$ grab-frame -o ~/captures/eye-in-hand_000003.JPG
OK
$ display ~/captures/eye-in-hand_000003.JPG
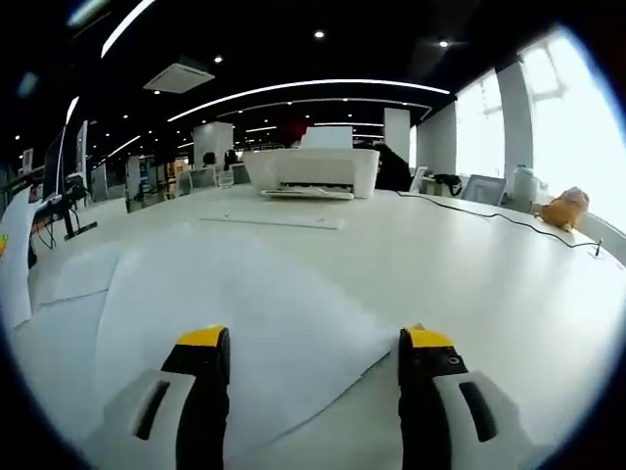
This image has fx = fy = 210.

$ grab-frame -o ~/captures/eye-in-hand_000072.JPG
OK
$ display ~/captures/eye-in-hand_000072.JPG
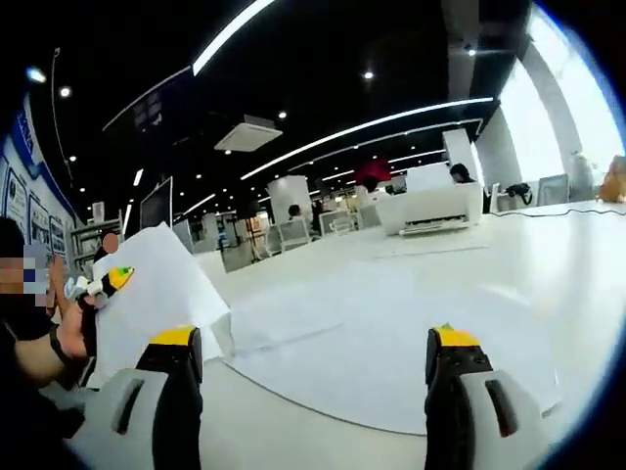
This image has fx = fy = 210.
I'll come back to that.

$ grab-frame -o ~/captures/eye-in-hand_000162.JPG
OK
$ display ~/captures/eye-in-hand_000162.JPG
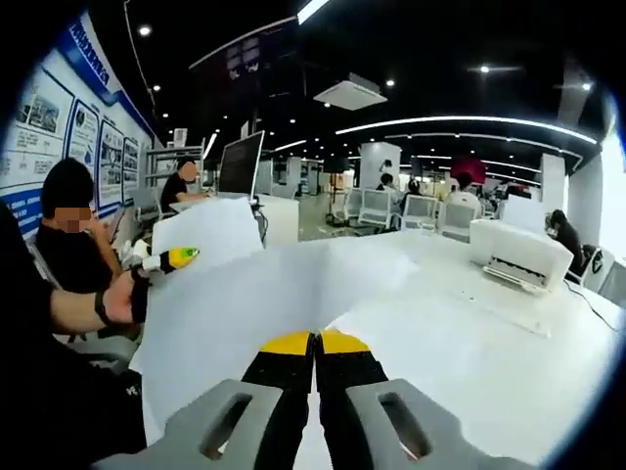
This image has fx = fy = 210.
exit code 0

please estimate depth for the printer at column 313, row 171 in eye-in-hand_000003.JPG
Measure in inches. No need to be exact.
About 24 inches from the camera.
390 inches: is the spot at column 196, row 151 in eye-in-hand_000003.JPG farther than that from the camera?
No.
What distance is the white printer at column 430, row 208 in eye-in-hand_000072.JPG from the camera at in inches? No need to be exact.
Its depth is about 26 inches.
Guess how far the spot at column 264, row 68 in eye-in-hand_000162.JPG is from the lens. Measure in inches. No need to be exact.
Estimated at 21 inches.
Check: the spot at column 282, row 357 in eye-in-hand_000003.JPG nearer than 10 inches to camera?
Yes.
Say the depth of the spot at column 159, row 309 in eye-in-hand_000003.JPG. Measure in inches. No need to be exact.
I'd say 5 inches.
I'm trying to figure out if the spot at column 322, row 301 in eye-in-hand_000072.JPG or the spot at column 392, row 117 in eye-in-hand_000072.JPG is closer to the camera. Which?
The spot at column 322, row 301 in eye-in-hand_000072.JPG is nearer.
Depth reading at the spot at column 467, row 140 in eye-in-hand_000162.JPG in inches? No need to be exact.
Depth: 151 inches.
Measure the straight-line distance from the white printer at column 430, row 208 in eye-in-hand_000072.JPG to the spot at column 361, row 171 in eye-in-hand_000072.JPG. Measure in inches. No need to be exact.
About 102 inches.
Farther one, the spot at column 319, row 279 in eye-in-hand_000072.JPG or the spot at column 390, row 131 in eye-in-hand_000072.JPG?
That's the spot at column 390, row 131 in eye-in-hand_000072.JPG.
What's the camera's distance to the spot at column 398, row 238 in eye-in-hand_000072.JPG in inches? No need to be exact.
That's 26 inches.
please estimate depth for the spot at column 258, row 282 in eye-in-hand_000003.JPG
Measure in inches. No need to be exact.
7 inches.
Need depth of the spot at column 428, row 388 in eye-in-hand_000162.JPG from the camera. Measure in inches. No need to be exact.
7 inches from the camera.
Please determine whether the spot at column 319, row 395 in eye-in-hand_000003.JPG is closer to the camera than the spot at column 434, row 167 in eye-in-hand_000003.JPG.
Yes.
